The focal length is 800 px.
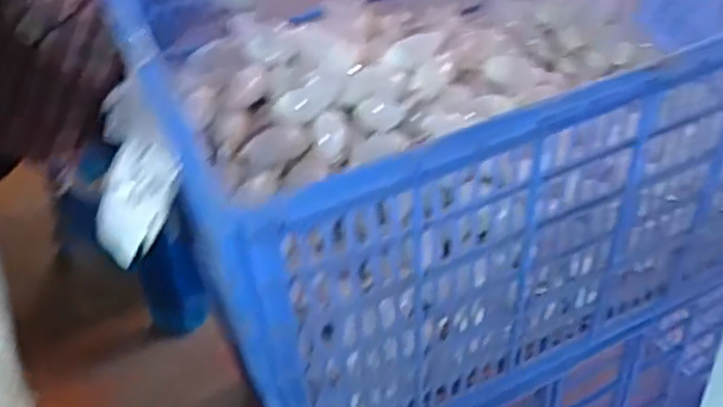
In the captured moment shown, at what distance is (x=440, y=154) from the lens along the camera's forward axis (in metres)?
0.614

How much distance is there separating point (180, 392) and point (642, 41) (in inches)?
38.16

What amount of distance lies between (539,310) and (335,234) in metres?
0.325

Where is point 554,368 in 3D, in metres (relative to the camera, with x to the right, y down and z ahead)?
(0.232, 0.197, 0.952)

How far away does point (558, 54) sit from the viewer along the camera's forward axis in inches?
40.81

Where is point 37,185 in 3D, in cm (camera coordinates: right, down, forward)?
(-65.1, -3.8, 166.8)

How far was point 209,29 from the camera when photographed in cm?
94.3

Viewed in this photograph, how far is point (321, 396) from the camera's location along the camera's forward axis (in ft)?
2.459

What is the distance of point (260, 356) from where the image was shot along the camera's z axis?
27.84 inches

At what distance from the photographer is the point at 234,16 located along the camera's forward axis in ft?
3.090

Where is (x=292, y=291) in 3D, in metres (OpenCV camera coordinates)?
(-0.053, 0.070, 0.642)

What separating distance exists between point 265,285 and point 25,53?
2.183 ft

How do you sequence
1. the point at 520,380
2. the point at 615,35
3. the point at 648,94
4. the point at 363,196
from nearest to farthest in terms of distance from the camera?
the point at 363,196 → the point at 648,94 → the point at 520,380 → the point at 615,35

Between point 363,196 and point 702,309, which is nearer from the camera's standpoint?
point 363,196

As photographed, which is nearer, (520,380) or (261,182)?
(261,182)

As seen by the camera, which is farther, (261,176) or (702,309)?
(702,309)

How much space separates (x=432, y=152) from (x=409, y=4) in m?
0.526

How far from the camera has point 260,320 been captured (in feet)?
2.139

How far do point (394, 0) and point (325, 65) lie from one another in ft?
0.853

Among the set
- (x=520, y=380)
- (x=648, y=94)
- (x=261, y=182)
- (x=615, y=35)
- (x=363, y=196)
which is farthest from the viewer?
(x=615, y=35)

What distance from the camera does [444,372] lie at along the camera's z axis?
35.06 inches

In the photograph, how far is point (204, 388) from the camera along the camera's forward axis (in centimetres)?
143.0

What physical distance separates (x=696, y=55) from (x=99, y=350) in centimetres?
112.8
